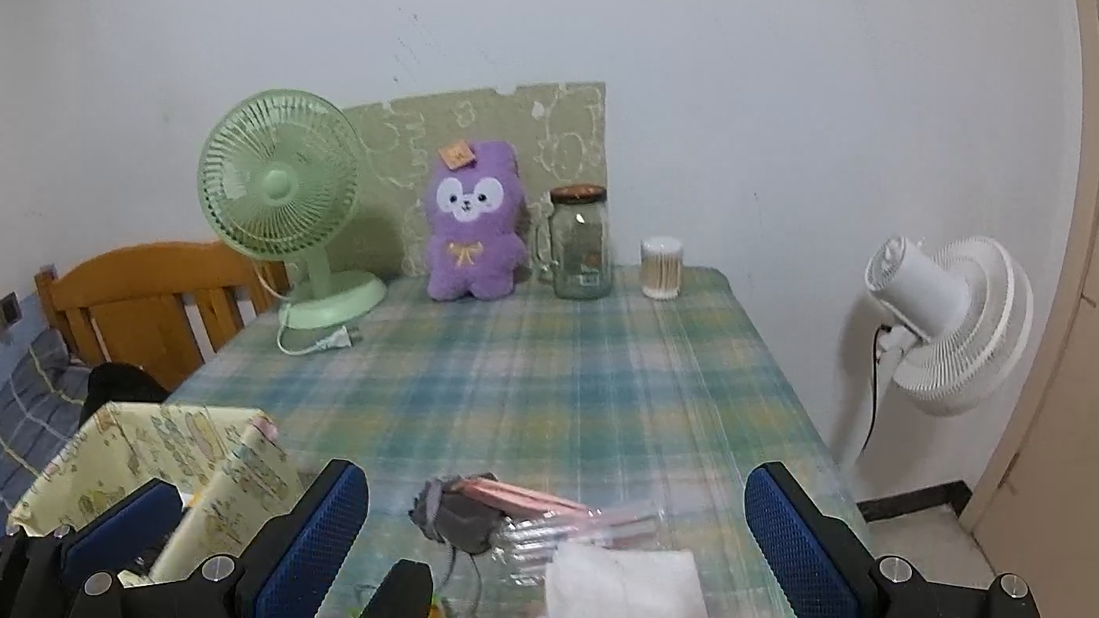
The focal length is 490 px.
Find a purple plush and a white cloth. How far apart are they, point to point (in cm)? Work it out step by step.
Purple plush: pixel (473, 203), depth ≈ 61.4 cm
White cloth: pixel (613, 604), depth ≈ 21.8 cm
Difference in the image plane ≈ 33.5 cm
Depth difference = 61.4 - 21.8 = 39.6 cm
Distance = sqrt(difference in the image plane^2 + depth difference^2) = sqrt(33.5^2 + 39.6^2) = 51.9 cm
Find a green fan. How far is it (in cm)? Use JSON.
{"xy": [277, 174], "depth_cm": 47.0}
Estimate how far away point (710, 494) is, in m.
0.321
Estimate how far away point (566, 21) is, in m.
0.568
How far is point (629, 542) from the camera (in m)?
0.269
